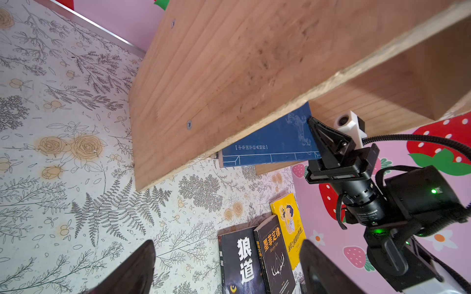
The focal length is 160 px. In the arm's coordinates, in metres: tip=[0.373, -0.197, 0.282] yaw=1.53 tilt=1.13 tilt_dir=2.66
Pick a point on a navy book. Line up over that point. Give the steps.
Navy book: at (282, 142)
Where the gripper would land: (121, 246)
Gap right in the picture: about 0.103 m
Gap up in the picture: about 0.111 m
Picture right, in the arm's axes = (cos(yaw), sin(yaw)) = (cos(1.53), sin(1.53)) = (0.041, 0.999)
Picture up, in the arm's axes = (-sin(yaw), cos(yaw)) = (-0.999, 0.041)
Move = gap right * picture right + gap up * picture up = 0.103 * (0.041, 0.999) + 0.111 * (-0.999, 0.041) = (-0.107, 0.107) m
Goal = tip + move = (0.373, -0.197) + (-0.107, 0.107) = (0.266, -0.090) m
Distance to move = sqrt((-0.107)^2 + 0.107^2) = 0.151 m
Lined up before the move (within 0.02 m)? 0.151 >= 0.02, so no
